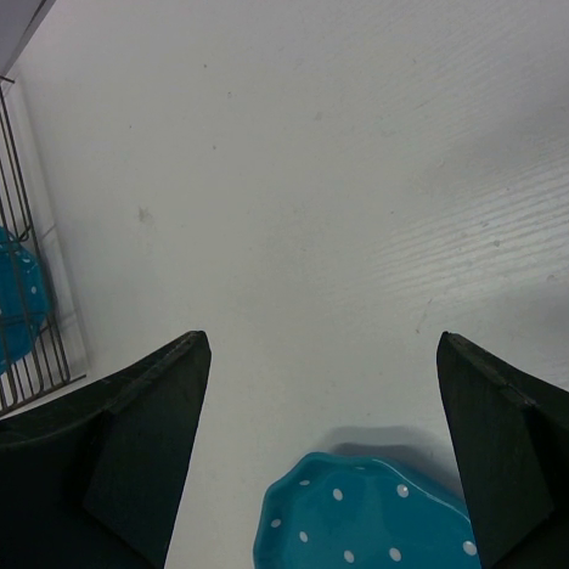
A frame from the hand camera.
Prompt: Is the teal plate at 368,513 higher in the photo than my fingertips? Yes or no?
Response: no

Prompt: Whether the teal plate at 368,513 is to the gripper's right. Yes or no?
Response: yes

